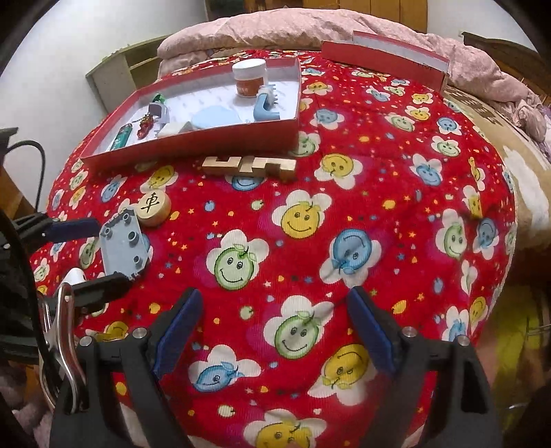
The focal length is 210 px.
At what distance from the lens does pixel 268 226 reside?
0.460 ft

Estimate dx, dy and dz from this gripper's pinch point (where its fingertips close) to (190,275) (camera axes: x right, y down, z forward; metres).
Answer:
(-0.057, -0.008, 0.001)

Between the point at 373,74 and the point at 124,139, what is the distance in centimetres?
41.1

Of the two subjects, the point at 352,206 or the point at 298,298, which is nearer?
the point at 298,298

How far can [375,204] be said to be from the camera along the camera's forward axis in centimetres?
13.6

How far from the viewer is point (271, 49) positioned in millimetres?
566

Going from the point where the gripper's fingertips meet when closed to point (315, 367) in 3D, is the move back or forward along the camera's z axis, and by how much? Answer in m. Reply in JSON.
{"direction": "back", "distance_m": 0.034}

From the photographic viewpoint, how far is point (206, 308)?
12.0cm

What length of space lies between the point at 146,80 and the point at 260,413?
5.774 ft

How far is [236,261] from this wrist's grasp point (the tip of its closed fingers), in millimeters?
31

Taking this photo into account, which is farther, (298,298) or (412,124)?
(412,124)

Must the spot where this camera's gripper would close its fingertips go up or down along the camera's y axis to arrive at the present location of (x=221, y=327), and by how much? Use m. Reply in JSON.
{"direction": "down", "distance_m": 0.020}

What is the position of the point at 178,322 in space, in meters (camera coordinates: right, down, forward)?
(-0.043, 0.040, 0.082)

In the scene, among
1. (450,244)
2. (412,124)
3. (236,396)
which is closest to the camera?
(236,396)

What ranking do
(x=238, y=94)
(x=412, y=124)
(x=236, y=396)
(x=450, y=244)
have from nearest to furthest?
(x=236, y=396)
(x=450, y=244)
(x=412, y=124)
(x=238, y=94)

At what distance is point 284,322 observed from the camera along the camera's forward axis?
0.11 metres

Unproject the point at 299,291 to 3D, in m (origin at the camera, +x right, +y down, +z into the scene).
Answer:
(0.014, 0.034, 0.118)

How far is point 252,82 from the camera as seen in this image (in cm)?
20.4

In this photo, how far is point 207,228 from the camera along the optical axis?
14.5 centimetres

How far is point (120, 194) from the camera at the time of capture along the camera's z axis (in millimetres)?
175

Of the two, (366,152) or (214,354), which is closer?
(214,354)

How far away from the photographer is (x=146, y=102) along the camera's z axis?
273 millimetres

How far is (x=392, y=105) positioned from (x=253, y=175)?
0.20 metres

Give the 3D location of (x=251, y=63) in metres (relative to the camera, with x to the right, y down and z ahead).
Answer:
(-0.028, -0.195, 0.190)

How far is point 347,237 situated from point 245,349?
0.298 ft

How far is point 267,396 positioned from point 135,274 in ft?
0.39

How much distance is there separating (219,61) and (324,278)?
2.044 feet
